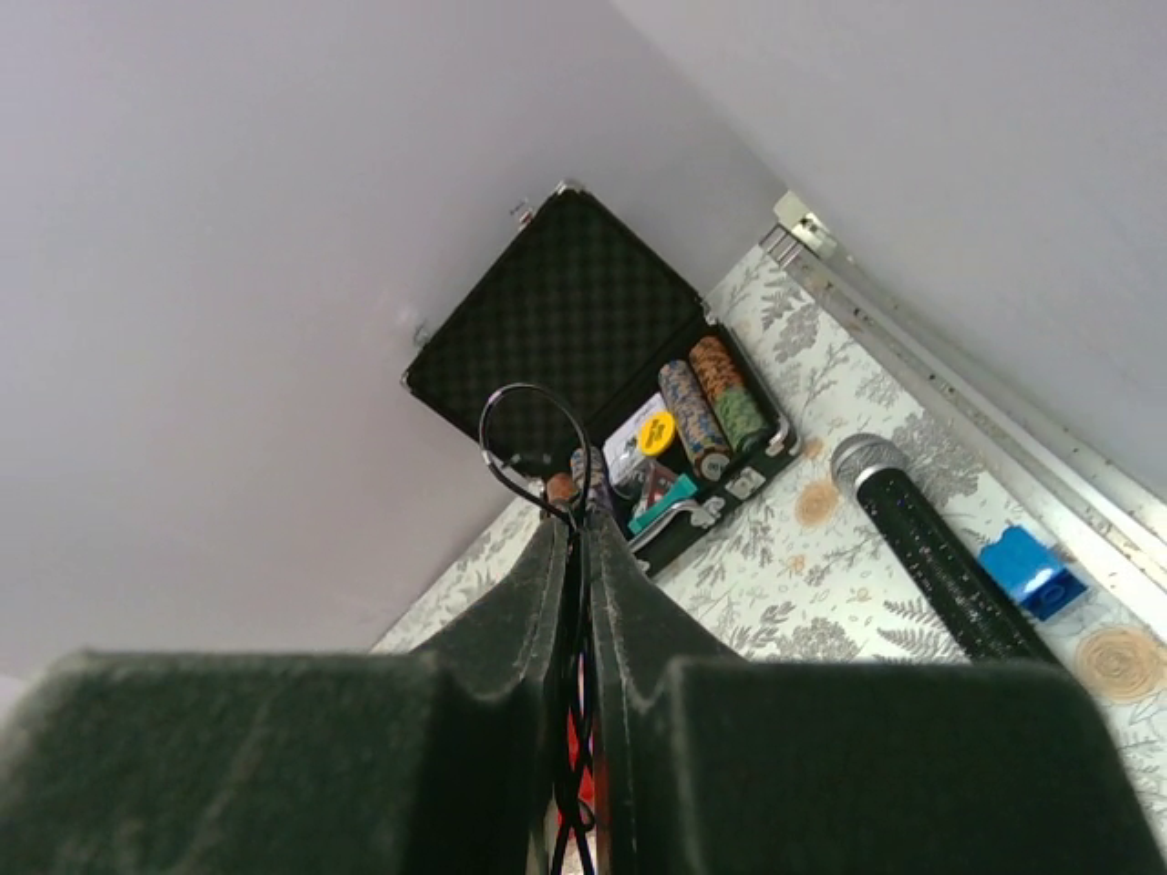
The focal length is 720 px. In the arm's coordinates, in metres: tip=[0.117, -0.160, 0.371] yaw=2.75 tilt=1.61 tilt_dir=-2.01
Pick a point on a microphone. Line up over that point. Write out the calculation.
Microphone: at (987, 624)
Spot straight below the gripper: right of the image
Offset right in the image: about -0.023 m
Offset up in the image: about 0.114 m
Image right, in the arm's axes = (cos(yaw), sin(yaw)) = (cos(2.75), sin(2.75)) = (-0.924, 0.382)
Image up, in the arm's axes = (-sin(yaw), cos(yaw)) = (-0.382, -0.924)
Move = offset right * image right + offset up * image up = -0.023 * (-0.924, 0.382) + 0.114 * (-0.382, -0.924) = (-0.022, -0.114) m
Goal = tip + move = (0.117, -0.160) + (-0.022, -0.114) = (0.095, -0.274) m
Distance to move = sqrt((-0.022)^2 + (-0.114)^2) = 0.116 m
Lined up to begin with (within 0.02 m)? 0.116 >= 0.02, so no
